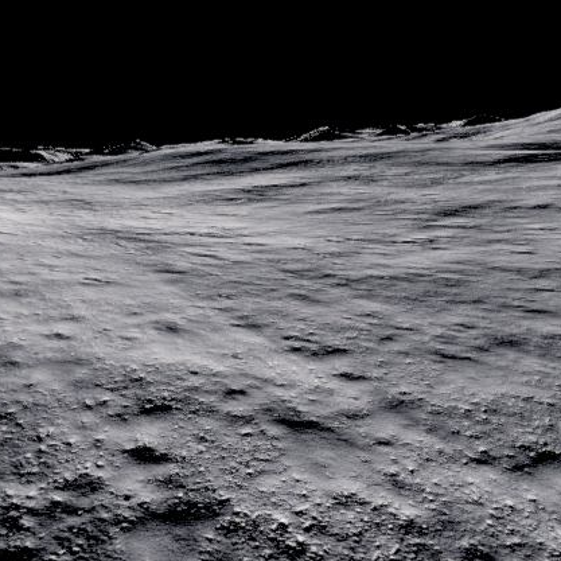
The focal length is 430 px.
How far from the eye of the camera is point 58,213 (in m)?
28.4

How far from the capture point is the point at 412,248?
18.8 m

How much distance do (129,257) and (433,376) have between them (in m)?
11.7

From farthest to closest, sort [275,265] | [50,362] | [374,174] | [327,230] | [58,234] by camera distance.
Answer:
[374,174] → [327,230] → [58,234] → [275,265] → [50,362]

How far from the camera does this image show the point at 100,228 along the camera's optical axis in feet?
73.6

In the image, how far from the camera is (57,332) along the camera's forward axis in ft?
28.4

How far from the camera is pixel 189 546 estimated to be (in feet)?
14.0

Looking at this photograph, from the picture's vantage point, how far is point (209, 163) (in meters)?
75.9

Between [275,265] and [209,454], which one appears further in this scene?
[275,265]

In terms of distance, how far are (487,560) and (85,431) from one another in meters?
5.36

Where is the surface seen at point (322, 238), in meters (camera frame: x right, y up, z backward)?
(1.93, 1.86, -20.80)

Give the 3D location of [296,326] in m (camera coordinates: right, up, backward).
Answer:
(0.37, -1.14, -10.31)

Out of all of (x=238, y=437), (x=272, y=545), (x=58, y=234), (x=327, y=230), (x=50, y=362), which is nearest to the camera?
(x=272, y=545)

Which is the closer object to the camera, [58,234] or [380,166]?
[58,234]

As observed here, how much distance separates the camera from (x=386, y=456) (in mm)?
5999

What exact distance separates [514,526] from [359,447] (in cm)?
210

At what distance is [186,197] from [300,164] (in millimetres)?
27509

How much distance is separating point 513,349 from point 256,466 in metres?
6.85

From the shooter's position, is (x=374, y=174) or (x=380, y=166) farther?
(x=380, y=166)

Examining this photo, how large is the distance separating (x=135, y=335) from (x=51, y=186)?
53020mm

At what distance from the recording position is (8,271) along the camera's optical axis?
1249 cm

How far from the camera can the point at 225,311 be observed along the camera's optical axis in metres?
11.0

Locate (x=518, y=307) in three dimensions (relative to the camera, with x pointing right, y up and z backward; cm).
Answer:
(644, -79, -1193)
